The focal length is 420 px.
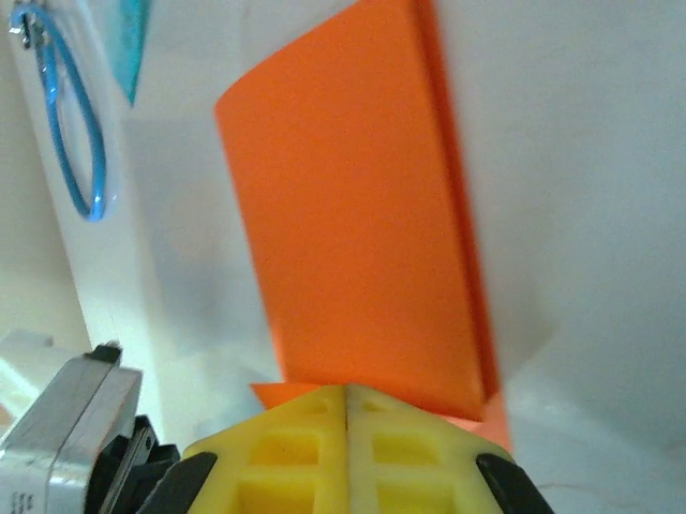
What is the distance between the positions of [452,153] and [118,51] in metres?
0.229

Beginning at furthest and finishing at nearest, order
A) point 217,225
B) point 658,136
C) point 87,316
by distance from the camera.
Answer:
point 87,316
point 217,225
point 658,136

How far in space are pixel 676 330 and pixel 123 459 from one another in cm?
19.7

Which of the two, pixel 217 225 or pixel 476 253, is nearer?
pixel 476 253

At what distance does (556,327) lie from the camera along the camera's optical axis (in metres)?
0.088

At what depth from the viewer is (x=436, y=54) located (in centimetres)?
9.4

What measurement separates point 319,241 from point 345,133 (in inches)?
1.43

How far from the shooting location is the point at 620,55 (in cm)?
6.9

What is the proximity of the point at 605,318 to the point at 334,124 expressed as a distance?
8.1 centimetres

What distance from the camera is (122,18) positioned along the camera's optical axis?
0.720 feet

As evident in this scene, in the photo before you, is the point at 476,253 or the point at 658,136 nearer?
the point at 658,136

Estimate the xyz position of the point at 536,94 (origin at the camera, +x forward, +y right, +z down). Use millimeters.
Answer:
(80, 38, -31)

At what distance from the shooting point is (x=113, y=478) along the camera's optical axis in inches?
6.58

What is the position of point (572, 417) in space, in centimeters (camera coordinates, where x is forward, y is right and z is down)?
(8.9, 5.0, 3.4)

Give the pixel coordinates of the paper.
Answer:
[354, 246]

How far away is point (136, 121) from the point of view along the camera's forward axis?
0.252 meters

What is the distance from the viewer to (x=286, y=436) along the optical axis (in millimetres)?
71

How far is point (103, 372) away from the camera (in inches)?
5.31
